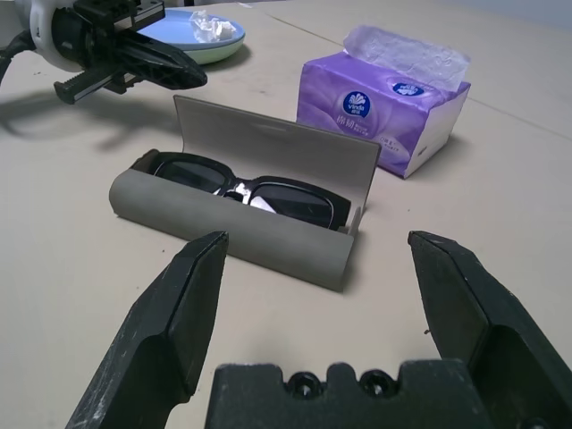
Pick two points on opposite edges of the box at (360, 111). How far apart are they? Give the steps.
True size: about 14.0 cm
Opposite edges: (299, 96), (450, 133)
Size in the image = sqrt((450 - 299)^2 + (133 - 96)^2) = 155 px
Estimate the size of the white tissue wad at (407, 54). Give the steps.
True size: about 10.4 cm
Opposite edges: (349, 34), (464, 75)
Size in the image = sqrt((464 - 349)^2 + (75 - 34)^2) = 122 px
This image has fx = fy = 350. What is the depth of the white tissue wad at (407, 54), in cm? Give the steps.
Distance = focal length * true size / size in the image = 350 * 10.4 / 122 = 29.8 cm
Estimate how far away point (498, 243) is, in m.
0.242
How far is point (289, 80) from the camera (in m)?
0.439
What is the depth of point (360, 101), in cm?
28.3
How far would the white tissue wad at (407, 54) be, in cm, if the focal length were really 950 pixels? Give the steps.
Distance = focal length * true size / size in the image = 950 * 10.4 / 122 = 81.0 cm
